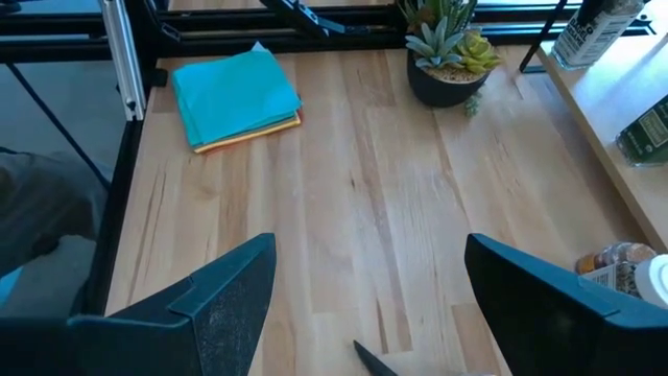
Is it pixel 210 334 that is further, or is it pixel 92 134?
pixel 92 134

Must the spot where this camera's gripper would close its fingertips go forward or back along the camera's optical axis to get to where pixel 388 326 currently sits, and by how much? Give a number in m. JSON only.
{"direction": "forward", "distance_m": 0.200}

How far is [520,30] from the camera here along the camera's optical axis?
19.76 inches

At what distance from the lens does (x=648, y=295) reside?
0.765 feet

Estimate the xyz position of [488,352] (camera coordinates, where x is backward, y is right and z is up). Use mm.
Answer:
(-303, 134, -148)

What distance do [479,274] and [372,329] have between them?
0.773 ft

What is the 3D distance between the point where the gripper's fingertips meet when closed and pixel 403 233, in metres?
0.252

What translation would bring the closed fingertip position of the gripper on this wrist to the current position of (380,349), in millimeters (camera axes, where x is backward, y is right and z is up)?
(-190, 25, -124)

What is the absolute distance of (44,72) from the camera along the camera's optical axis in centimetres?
46.0

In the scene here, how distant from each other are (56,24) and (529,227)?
645mm

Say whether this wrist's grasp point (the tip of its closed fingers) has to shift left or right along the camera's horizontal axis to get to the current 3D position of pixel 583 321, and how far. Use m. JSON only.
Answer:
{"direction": "right", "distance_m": 0.034}

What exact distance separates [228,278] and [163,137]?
0.379 meters

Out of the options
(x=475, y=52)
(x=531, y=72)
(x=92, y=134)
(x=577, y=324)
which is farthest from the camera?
(x=531, y=72)

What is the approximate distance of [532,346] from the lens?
0.075 meters

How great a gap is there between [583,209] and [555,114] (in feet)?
0.459

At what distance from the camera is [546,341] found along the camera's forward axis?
0.070 meters

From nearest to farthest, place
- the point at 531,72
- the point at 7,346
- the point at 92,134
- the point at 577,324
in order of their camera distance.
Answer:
the point at 7,346
the point at 577,324
the point at 92,134
the point at 531,72

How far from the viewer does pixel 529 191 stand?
1.267 feet

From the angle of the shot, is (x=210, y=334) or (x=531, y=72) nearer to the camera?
(x=210, y=334)

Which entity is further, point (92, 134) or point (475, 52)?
point (92, 134)

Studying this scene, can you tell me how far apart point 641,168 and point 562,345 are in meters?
0.401

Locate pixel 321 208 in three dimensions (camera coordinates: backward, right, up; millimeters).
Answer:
(-363, -19, -21)

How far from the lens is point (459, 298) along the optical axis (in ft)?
1.065

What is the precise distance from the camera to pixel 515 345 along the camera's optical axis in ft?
0.265

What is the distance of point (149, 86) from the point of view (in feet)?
1.404

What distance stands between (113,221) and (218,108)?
166mm

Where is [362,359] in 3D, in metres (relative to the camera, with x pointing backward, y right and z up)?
(-0.295, 0.020, -0.150)
